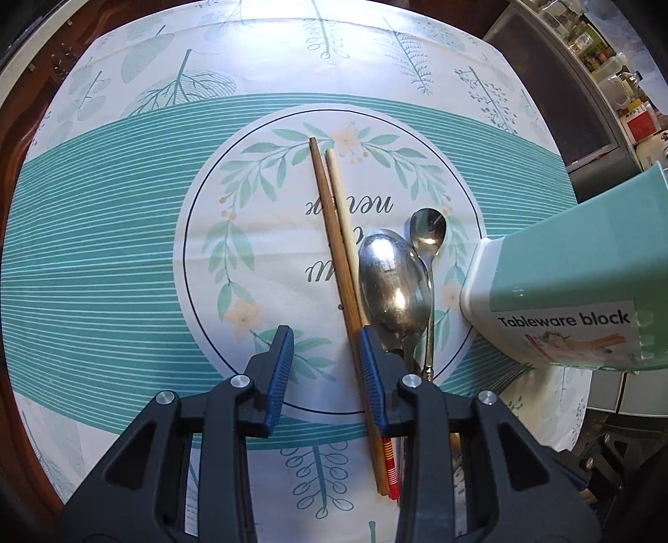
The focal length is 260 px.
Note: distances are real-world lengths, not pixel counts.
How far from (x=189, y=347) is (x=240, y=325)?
0.030 metres

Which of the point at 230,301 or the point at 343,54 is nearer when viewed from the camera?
the point at 230,301

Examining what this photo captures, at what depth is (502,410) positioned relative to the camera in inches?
2.38

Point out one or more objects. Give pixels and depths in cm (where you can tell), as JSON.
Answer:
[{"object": "brown chopstick", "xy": [334, 233], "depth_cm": 12.5}, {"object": "green tableware holder", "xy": [583, 272]}, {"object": "small spoon", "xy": [428, 231], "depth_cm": 13.2}, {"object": "large spoon", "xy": [393, 277], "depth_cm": 12.2}, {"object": "pale chopstick", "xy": [340, 196], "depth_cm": 12.9}]

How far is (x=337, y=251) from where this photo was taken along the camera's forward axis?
0.124 metres

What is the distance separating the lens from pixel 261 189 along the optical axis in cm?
12.3

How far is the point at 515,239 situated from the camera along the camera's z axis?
11.7cm

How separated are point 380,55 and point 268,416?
248mm

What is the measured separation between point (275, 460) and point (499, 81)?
40.4 cm

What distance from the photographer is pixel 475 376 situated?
0.434 ft

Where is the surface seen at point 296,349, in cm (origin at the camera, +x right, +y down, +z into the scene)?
(-1.7, 4.0, 11.5)

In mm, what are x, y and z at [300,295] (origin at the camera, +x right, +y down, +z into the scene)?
(-15, 14, 118)

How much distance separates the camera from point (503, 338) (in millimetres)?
123

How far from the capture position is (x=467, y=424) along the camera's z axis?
0.065 m

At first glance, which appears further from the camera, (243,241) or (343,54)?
(343,54)

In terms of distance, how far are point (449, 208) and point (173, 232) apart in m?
0.157

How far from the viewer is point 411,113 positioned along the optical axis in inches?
5.93

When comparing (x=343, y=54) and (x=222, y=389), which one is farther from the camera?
(x=343, y=54)
